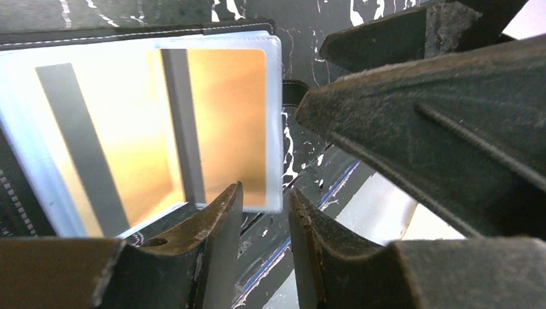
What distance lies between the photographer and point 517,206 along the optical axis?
8.2 centimetres

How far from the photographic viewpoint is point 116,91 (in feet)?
0.40

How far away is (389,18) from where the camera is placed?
0.469 feet

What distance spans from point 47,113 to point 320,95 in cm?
10.3

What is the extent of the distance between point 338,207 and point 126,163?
0.956ft

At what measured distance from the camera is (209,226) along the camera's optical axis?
0.290 feet

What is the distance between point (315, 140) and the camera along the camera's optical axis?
10.75 inches

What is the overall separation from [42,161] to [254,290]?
0.23 metres

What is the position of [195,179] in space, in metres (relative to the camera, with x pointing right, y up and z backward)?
(-0.043, -0.013, -0.166)

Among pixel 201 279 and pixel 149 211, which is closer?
pixel 201 279

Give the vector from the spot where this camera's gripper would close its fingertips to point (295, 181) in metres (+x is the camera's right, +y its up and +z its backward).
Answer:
(0.029, -0.006, -0.122)

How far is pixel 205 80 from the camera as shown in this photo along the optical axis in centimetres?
14.4

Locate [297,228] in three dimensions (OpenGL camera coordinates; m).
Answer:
(0.011, -0.026, -0.101)

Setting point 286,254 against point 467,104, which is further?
point 286,254

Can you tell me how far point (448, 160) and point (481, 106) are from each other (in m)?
0.02

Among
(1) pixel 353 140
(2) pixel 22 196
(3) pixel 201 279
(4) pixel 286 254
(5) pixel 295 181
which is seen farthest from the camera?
(4) pixel 286 254

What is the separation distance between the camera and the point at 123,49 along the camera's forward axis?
0.12m

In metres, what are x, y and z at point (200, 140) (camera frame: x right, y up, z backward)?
(-0.038, 0.010, -0.156)

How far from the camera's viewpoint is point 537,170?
0.234 ft

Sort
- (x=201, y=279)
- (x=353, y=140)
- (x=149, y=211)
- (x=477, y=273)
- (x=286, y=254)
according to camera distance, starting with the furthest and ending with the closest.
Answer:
1. (x=286, y=254)
2. (x=149, y=211)
3. (x=353, y=140)
4. (x=201, y=279)
5. (x=477, y=273)

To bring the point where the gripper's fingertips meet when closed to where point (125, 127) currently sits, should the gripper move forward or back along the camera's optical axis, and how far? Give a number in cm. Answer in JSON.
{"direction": "back", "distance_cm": 2.0}

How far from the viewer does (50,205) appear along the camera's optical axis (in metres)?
0.12

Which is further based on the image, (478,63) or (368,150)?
(368,150)

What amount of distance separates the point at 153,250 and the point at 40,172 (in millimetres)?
82

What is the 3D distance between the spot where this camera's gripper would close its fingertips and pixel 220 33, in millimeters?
91

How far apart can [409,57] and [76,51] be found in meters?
0.16

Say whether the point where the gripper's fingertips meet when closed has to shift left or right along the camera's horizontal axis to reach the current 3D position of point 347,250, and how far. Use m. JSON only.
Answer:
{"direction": "right", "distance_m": 0.021}
